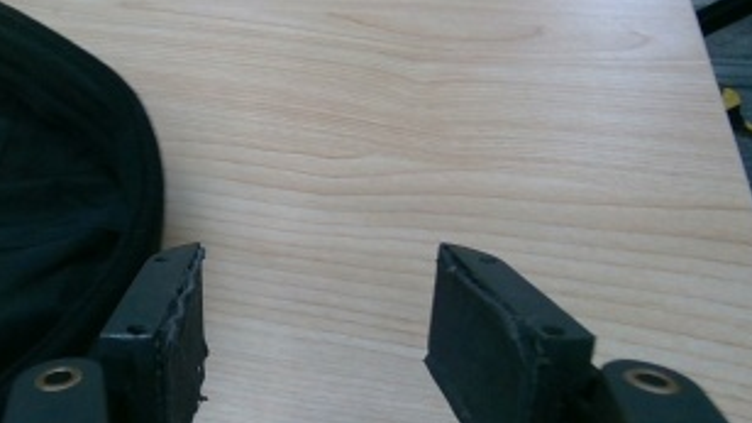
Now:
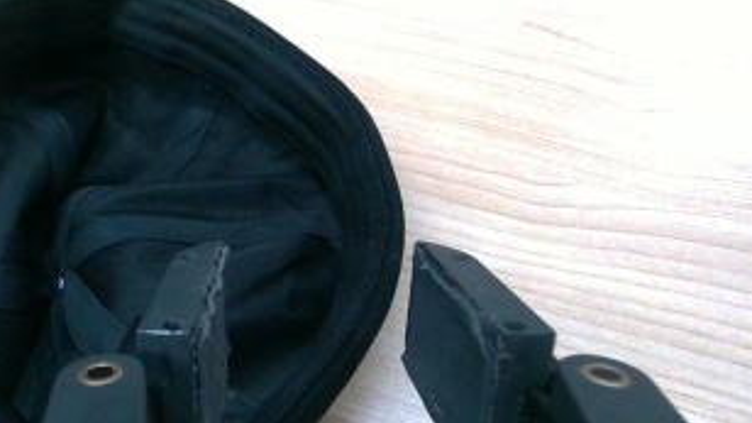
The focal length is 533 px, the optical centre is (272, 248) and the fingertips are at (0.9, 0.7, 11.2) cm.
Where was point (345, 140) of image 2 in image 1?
[118, 127]
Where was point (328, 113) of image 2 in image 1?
[104, 104]
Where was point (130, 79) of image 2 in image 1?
out of view
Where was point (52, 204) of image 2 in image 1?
out of view
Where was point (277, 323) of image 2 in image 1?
[46, 319]
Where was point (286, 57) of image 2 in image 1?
[60, 52]
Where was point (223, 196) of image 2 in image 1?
[7, 200]
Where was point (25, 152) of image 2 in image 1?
out of view
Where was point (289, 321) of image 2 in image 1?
[63, 318]
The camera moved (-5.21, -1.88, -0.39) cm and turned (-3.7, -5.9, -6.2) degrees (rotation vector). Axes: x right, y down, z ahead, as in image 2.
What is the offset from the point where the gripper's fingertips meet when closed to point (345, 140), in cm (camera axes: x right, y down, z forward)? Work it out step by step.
In image 1: (118, 127)
Lens distortion: small
With the camera's turn undone = (118, 127) rotated by (3.7, 5.9, 6.2) degrees = (189, 80)
Parallax in x = 189 − 345 = -156 px
Pixels from centre = 189 − 272 = -83 px
Depth = (focal length × move right − pixels from centre × move ahead) / parallax = (533 × (-5.21) − (-83) × (-0.39)) / (-156) = (-2776.93 − 32.37) / (-156) = -2809.3 / (-156) = 18.0 cm
Right of the camera = (x − centre x) × depth / focal length = (345 − 272) × 18.0 / 533 = 2.5 cm
Down from the camera = (y − centre y) × depth / focal length = (140 − 248) × 18.0 / 533 = -3.6 cm
Offset = (right, down, depth) − fingertips = (2.5, -3.6, 18.0) − (0.9, 0.7, 11.2) = (1.6, -4.3, 6.8) cm
If I closed now, would that point be between the fingertips? no
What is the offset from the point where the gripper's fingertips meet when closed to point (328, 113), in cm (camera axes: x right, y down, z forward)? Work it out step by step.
In image 1: (104, 104)
Lens distortion: small
With the camera's turn undone = (104, 104) rotated by (3.7, 5.9, 6.2) degrees = (178, 56)
Parallax in x = 178 − 328 = -150 px
Pixels from centre = 178 − 272 = -94 px
Depth = (focal length × move right − pixels from centre × move ahead) / parallax = (533 × (-5.21) − (-94) × (-0.39)) / (-150) = (-2776.93 − 36.66) / (-150) = -2813.59 / (-150) = 18.8 cm
Right of the camera = (x − centre x) × depth / focal length = (328 − 272) × 18.8 / 533 = 2.0 cm
Down from the camera = (y − centre y) × depth / focal length = (113 − 248) × 18.8 / 533 = -4.8 cm
Offset = (right, down, depth) − fingertips = (2.0, -4.8, 18.8) − (0.9, 0.7, 11.2) = (1.1, -5.5, 7.6) cm
If I closed now, would that point be between the fingertips? no
